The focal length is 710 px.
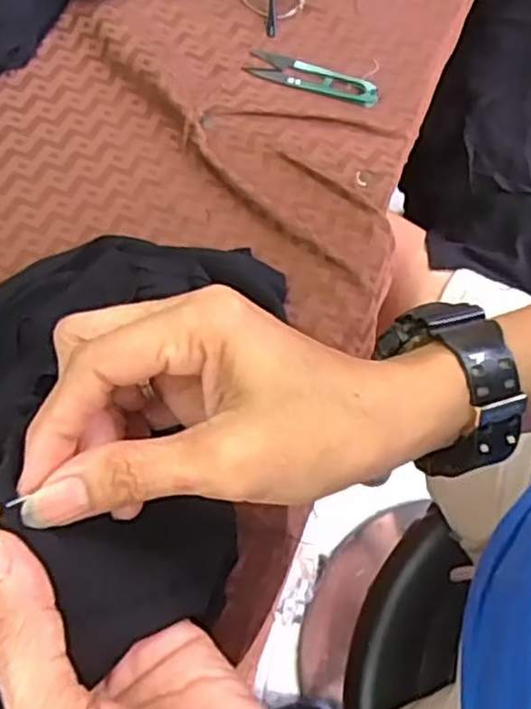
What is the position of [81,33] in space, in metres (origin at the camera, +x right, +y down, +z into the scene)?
(-0.137, -0.244, 0.515)

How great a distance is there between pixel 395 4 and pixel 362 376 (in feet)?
1.330

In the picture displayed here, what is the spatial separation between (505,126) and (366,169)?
207 millimetres

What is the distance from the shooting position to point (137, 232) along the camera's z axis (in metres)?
0.467

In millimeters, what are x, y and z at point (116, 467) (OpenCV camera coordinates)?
(-46, 32, 244)

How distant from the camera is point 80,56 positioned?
0.513 m

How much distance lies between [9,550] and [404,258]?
41.0 cm

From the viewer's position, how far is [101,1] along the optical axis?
0.508 meters

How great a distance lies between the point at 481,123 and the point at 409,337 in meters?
0.407

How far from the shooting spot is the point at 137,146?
1.606 ft

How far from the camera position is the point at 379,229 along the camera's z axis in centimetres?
46.4

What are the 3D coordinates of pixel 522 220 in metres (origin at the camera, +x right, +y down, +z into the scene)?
(0.218, -0.115, 0.566)

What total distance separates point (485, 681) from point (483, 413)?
22.1 centimetres

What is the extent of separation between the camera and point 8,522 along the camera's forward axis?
0.787 ft

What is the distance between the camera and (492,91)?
62.5cm

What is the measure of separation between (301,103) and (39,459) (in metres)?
0.342

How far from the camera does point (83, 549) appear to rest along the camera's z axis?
10.01 inches

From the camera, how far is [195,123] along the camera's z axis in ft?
1.569
